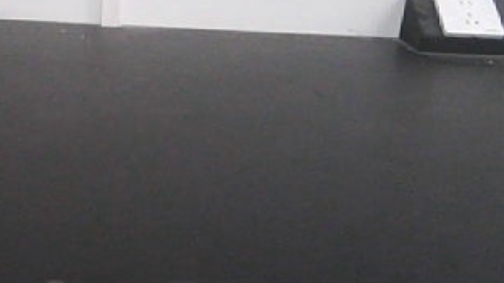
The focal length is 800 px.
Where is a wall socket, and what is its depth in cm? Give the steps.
Location: (466, 13)
Edge pixels: (438, 15), (499, 15)
Size in the image = 499 - 438 = 61 px
True size ~ 9.0 cm
Distance = focal length * true size / size in the image = 800 * 9.0 / 61 = 118.0 cm
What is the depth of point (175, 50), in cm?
102.1
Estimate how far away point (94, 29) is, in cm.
110.8
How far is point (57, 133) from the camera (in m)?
0.71
